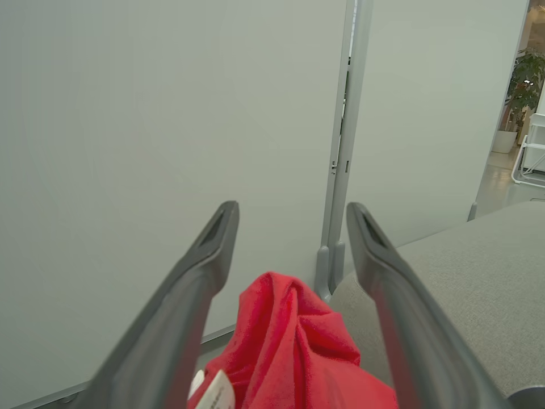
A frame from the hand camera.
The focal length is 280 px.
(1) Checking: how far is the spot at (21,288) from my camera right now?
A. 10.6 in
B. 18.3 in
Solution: B
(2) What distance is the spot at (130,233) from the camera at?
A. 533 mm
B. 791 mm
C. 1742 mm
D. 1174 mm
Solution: A
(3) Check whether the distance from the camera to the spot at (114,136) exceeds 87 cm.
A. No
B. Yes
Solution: A
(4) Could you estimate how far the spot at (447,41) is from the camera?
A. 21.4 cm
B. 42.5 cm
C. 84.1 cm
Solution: C
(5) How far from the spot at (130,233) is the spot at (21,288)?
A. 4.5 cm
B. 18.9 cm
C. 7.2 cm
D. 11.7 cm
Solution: B
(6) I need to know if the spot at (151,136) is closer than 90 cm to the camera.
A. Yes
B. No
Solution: A
